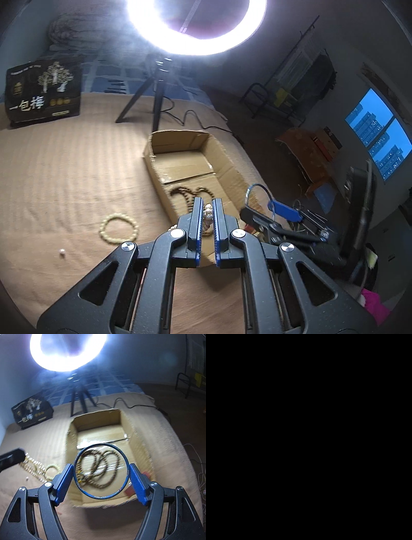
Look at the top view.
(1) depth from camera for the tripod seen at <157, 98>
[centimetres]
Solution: 31.8cm
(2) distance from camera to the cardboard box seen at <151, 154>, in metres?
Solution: 0.258m
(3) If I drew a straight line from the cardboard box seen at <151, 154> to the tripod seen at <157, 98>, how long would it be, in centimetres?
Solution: 14.2cm
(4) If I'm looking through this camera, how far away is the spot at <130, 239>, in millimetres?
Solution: 207mm
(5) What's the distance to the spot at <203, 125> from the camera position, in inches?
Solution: 20.6in
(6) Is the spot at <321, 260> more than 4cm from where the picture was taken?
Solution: yes
